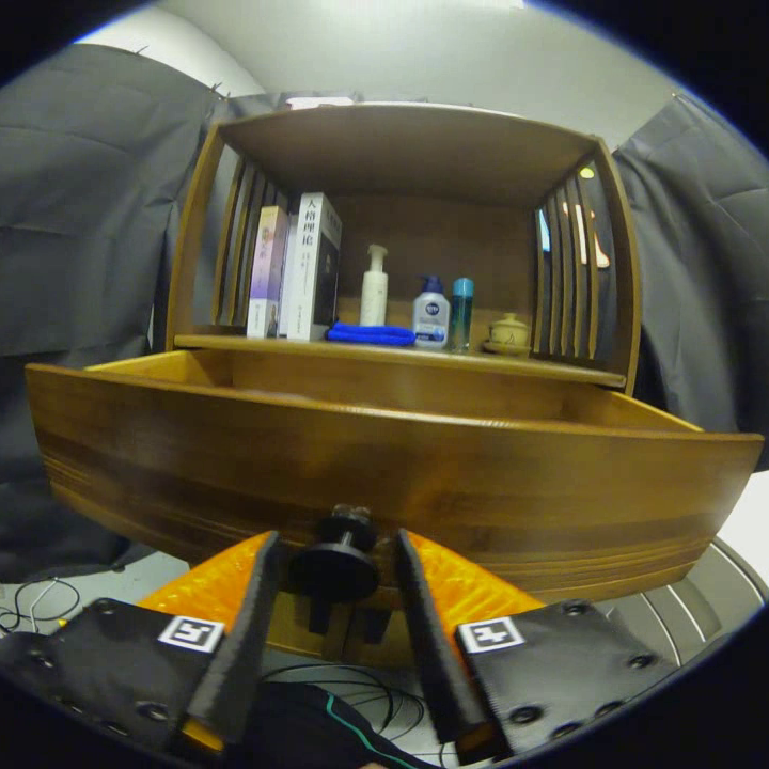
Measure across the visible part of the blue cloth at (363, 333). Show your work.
True size ≈ 13.4 cm
Opposite edges: (328, 331), (414, 337)
Size in the image = √((414 − 328)² + (337 − 331)²) = 86 px
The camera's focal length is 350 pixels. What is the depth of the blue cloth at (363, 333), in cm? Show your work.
Distance = focal length × true size / size in the image = 350 × 13.4 / 86 = 54.5 cm
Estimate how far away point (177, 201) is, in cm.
83.8
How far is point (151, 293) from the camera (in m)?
0.815
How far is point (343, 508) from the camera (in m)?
0.150
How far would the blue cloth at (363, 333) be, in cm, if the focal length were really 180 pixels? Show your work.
Distance = focal length × true size / size in the image = 180 × 13.4 / 86 = 28.0 cm
